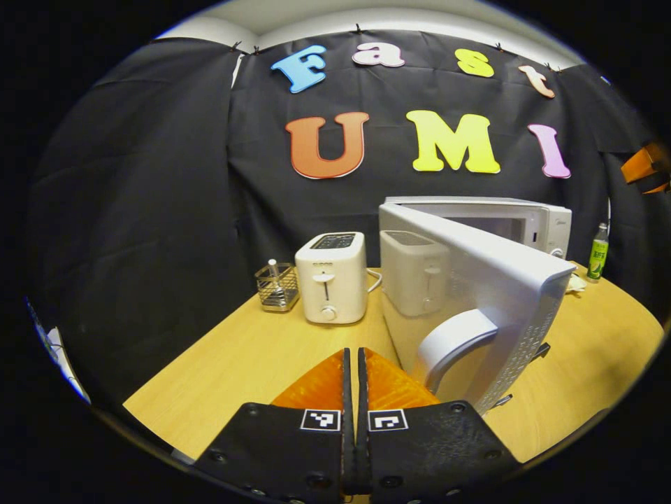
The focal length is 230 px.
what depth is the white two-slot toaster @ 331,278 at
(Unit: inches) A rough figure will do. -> roughly 15 in
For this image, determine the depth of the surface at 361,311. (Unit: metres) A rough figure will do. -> roughly 0.41 m
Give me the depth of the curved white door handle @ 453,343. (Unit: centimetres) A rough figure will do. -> roughly 10 cm
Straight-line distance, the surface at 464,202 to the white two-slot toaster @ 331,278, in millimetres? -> roughly 272 mm
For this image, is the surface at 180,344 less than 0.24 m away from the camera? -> nope
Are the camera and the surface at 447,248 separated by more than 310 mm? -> nope
